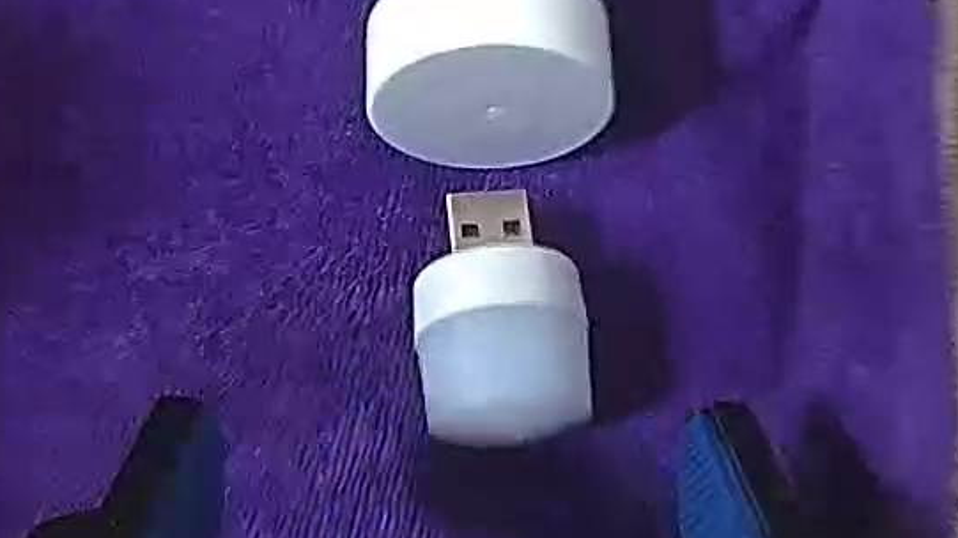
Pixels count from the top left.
1. Judging by the image, how wide do you think the white USB plug light is?
a: 23mm
b: 6mm
c: 3mm
d: 12mm
a
2. How long is the white USB plug light please?
a: 16mm
b: 36mm
b
3. In this picture, how far from the camera is the white USB plug light?
a: 139mm
b: 214mm
a
